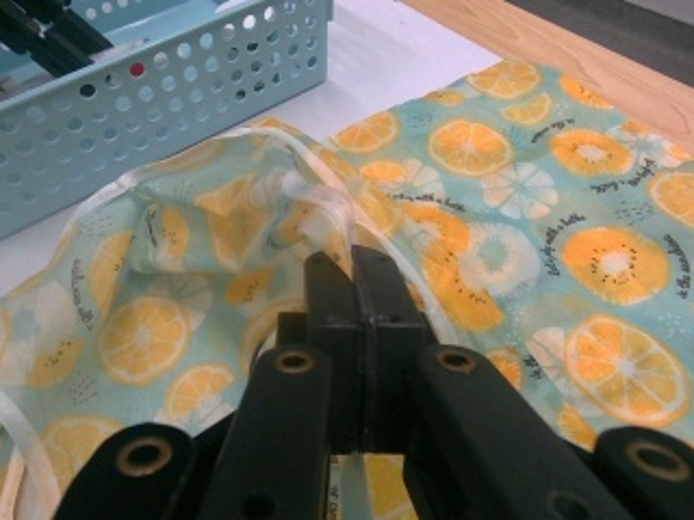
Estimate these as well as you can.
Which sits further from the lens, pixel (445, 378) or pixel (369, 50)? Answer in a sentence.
In terms of distance to the camera, between pixel (369, 50) and pixel (445, 378) the larger belongs to pixel (369, 50).
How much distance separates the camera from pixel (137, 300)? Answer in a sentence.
Relative to the camera, pixel (137, 300) sits at a depth of 0.235 meters.
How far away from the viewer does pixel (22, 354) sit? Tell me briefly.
Measured from the camera, pixel (22, 354) is 0.177 meters away.
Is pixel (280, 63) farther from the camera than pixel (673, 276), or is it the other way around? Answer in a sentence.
Comparing pixel (673, 276) and pixel (280, 63), the more distant object is pixel (280, 63).
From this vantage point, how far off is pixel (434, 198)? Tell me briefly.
The scene depth at pixel (434, 198) is 0.282 meters.
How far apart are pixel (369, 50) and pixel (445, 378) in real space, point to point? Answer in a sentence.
A string stretched from pixel (369, 50) to pixel (445, 378) would measure 0.360 meters.
